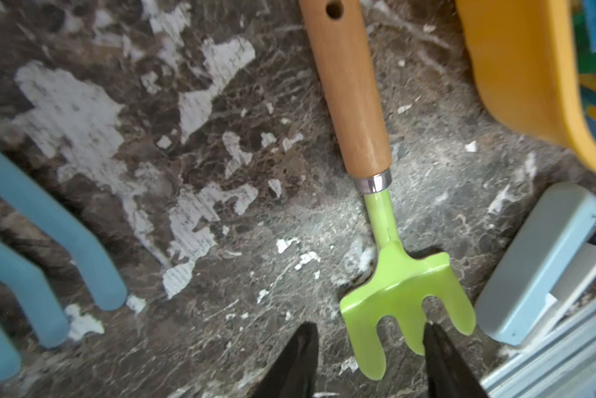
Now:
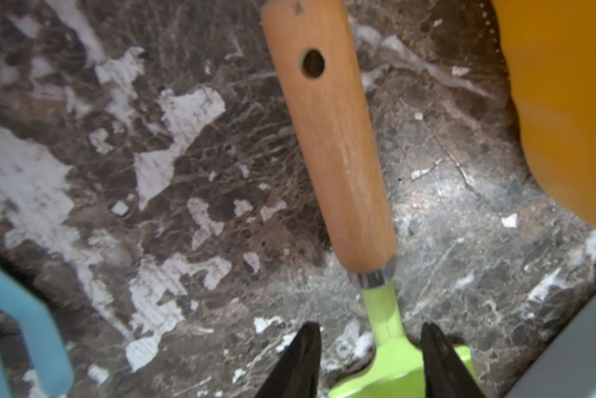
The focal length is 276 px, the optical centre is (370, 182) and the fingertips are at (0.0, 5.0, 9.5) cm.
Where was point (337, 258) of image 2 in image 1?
[349, 169]
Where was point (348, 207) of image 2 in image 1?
[358, 121]
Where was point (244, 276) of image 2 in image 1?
[268, 201]
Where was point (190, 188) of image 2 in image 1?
[225, 123]
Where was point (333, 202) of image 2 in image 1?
[347, 118]
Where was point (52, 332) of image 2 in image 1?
[103, 257]
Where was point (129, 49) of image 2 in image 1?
[178, 5]
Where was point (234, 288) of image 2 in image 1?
[260, 213]
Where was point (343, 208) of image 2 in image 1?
[355, 122]
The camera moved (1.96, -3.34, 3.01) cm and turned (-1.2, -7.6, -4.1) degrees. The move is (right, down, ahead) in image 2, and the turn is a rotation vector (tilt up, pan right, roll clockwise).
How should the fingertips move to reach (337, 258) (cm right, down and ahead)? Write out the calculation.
Match in image 1: (349, 169)
Lens distortion: small
With the camera's turn undone = (349, 169) rotated by (1.2, 7.6, 4.1) degrees = (387, 163)
Disparity in y = 163 - 258 = -95 px
Pixels from centre = 163 - 182 = -19 px
Depth = (focal length · move down - pixels from centre · move ahead) / disparity = (276 · (-3.34) - (-19) · 3.01) / (-95) = (-921.84 - (-57.19)) / (-95) = -864.65 / (-95) = 9.1 cm
Right of the camera ≈ -1.1 cm
Down from the camera ≈ 2.3 cm
From the fingertips = (right, down, depth) - fingertips = (-1.1, 2.3, 9.1) - (0.0, 5.0, 9.5) = (-1.1, -2.7, -0.4) cm
Between the fingers? no
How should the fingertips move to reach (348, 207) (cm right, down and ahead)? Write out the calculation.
Match in image 1: (358, 121)
Lens distortion: small, but non-square pixels can throw off triangulation
Depth ≈ 8.6 cm
Right of the camera = (x - centre x) · depth / focal length = (348 - 370) · 8.6 / 276 = -0.7 cm
Down from the camera = (y - centre y) · depth / focal length = (207 - 182) · 8.6 / 276 = 0.8 cm
From the fingertips = (right, down, depth) - fingertips = (-0.7, 0.8, 8.6) - (0.0, 5.0, 9.5) = (-0.7, -4.2, -0.9) cm
Between the fingers? no
